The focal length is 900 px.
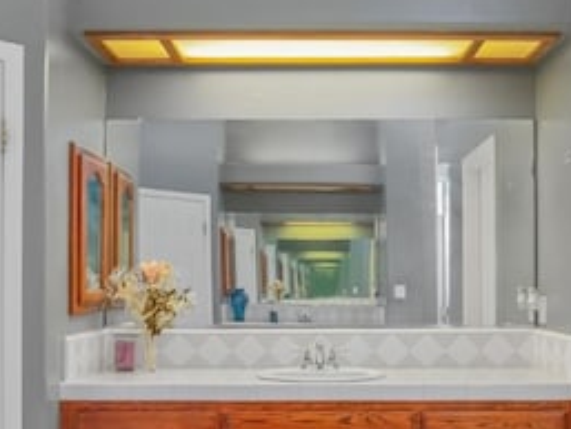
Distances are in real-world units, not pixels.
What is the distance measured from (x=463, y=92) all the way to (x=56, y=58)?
1.73m

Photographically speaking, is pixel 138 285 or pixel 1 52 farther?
pixel 138 285

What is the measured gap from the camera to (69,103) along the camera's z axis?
342 centimetres

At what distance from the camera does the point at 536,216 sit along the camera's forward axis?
12.5ft

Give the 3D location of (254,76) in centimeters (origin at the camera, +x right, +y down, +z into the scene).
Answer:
(-13, -60, 403)

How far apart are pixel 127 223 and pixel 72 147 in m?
0.60

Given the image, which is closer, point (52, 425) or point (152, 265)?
point (52, 425)

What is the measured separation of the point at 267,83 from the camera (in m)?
4.03

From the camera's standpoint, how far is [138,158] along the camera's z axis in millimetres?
3987

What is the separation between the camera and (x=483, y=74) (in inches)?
156

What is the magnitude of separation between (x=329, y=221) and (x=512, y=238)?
2.59 feet

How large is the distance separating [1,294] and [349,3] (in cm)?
166

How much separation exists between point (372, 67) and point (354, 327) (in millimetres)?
1141

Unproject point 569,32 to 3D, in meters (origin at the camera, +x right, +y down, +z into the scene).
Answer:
(1.07, -0.68, 3.42)

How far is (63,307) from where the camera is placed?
3.30m

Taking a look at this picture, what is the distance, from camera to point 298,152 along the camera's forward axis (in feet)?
13.1

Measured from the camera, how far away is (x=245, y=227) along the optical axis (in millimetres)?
3988

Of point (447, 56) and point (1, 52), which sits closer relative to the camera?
point (1, 52)

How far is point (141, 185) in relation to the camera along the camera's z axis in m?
3.97

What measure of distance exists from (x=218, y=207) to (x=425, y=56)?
3.61 feet

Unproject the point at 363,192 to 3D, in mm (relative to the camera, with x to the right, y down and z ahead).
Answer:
(343, -94, 3972)
